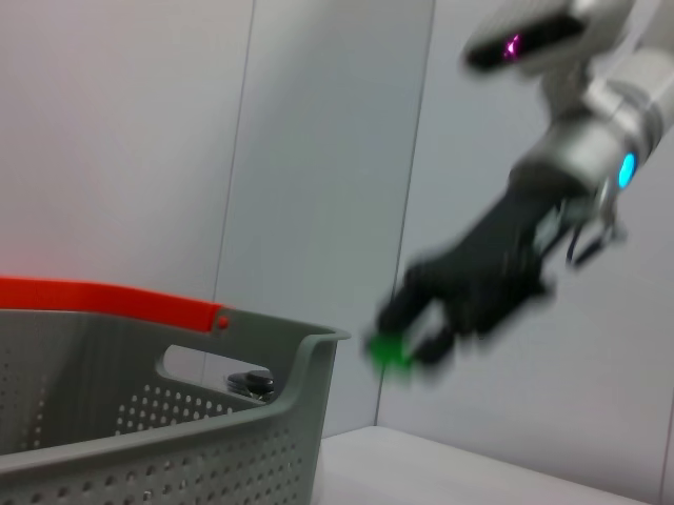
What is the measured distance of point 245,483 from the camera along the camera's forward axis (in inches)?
12.74

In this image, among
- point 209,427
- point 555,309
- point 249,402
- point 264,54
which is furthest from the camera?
point 555,309

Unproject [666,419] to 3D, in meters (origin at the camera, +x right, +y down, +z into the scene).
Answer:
(0.419, 0.203, 0.808)

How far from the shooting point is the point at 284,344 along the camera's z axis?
44.2 centimetres

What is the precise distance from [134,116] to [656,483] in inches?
29.41

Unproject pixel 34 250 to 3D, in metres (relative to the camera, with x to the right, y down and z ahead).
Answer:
(-0.224, -0.005, 0.490)

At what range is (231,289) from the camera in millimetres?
676

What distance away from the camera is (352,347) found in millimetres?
896

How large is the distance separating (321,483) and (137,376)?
10.53 inches

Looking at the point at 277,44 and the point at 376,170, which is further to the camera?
the point at 376,170

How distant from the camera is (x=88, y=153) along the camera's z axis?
1.709 ft

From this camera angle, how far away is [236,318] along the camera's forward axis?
470mm

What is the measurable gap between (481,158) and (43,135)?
627 mm

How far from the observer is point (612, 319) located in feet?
2.768

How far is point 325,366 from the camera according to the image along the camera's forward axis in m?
0.380

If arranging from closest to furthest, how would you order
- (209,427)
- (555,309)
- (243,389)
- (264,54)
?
(209,427), (243,389), (264,54), (555,309)

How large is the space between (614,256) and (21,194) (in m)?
0.707

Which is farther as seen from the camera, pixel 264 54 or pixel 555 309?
pixel 555 309

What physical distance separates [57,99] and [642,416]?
0.757 meters

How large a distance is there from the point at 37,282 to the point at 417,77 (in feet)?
2.194

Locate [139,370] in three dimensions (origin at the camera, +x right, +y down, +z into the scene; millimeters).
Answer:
(-148, 89, 501)

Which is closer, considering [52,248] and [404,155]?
[52,248]

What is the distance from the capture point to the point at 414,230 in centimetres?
97.2
